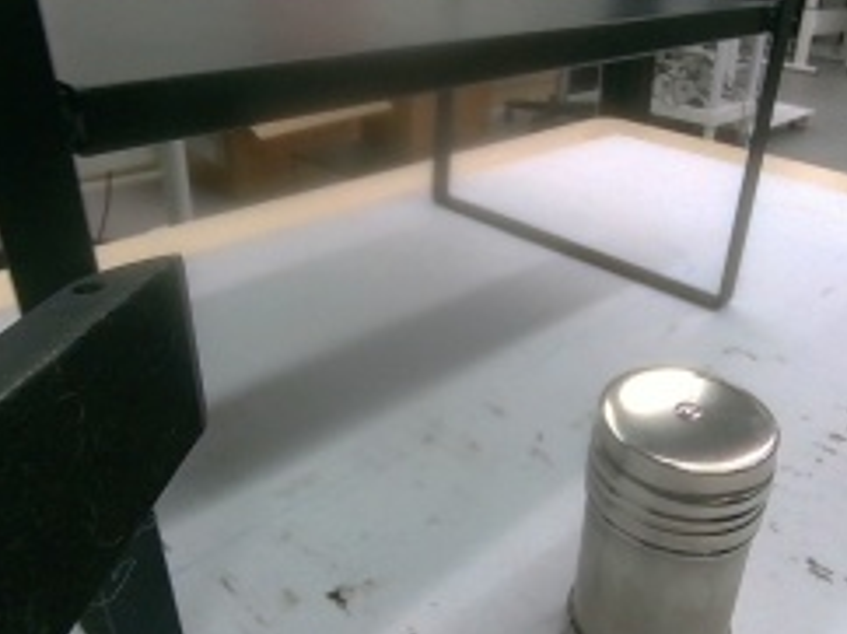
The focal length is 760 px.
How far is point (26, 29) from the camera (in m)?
0.124
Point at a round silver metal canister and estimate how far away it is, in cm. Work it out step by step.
Pixel: (684, 446)
Endpoints: (587, 515), (750, 537)
Span in pixels = √((750 - 587)² + (537 - 515)²) = 164 px
Actual span ≈ 3.6 cm
Distance = focal length × actual span / span in pixels = 760 × 3.6 / 164 = 16.7 cm
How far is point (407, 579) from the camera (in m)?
0.223
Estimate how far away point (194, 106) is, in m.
0.154
